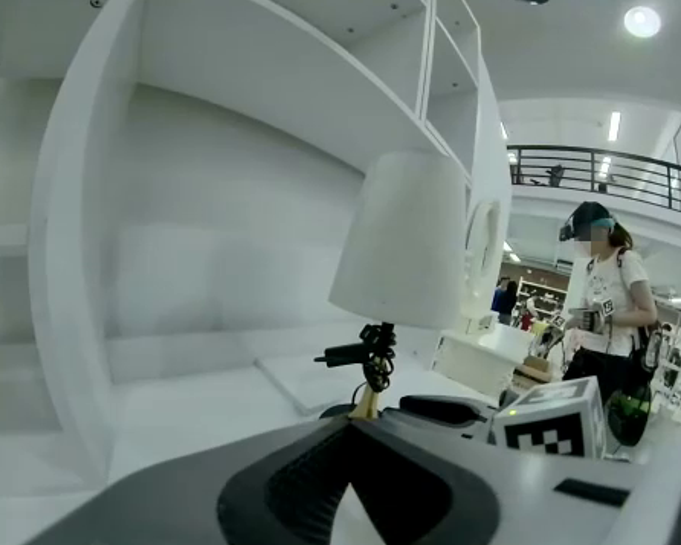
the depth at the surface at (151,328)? That's 34.7 cm.
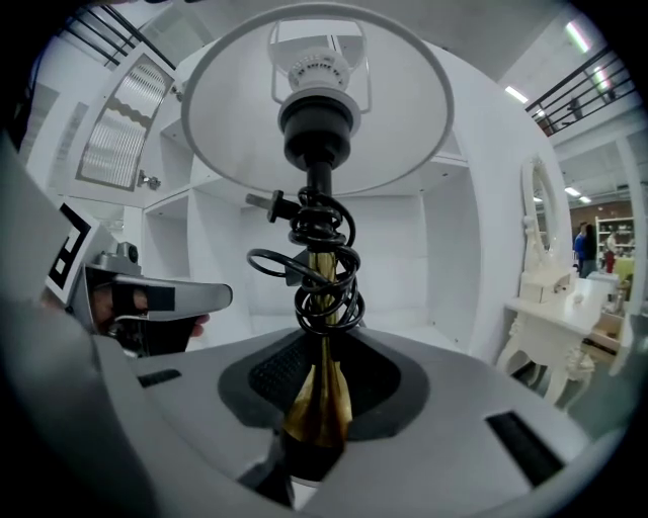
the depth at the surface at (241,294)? That's 51.4 cm.
